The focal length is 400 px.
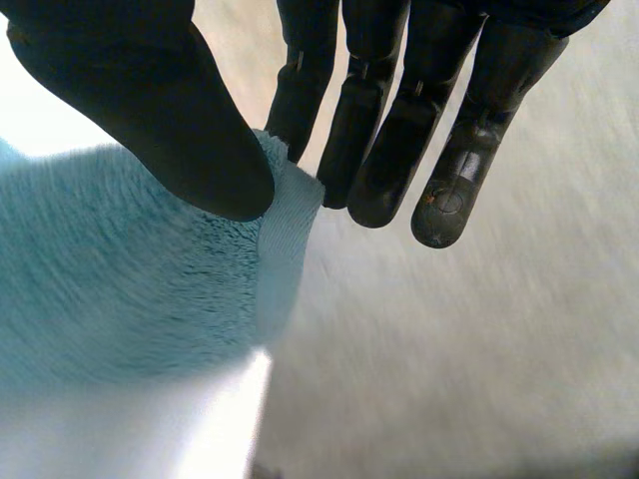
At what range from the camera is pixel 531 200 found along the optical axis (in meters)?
0.607

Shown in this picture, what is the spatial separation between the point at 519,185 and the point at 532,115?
0.339 ft

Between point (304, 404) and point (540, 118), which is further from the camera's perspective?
point (304, 404)

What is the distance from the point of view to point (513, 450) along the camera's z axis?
33.42 inches

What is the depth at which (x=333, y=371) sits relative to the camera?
795 mm

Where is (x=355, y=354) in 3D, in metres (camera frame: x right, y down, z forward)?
(0.079, 0.234, 0.777)

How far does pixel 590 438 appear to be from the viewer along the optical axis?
80.4 cm

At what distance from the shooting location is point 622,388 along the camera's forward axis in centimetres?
73.6

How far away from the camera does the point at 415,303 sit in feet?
2.339

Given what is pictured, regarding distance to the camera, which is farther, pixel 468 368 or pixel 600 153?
pixel 468 368

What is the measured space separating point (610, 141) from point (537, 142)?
0.328 feet

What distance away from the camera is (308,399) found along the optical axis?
32.97 inches

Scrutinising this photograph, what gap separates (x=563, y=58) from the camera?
518 mm

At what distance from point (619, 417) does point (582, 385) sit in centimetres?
11.7

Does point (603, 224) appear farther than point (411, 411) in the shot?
No

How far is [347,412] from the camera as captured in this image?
848 mm

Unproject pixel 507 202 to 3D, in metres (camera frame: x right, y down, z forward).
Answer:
(0.300, -0.053, 0.613)

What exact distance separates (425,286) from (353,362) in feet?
0.727

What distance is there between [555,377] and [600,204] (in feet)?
1.162

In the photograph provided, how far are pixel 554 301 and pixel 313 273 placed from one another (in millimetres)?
420

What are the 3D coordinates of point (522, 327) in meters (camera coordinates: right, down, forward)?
(0.372, 0.165, 0.704)
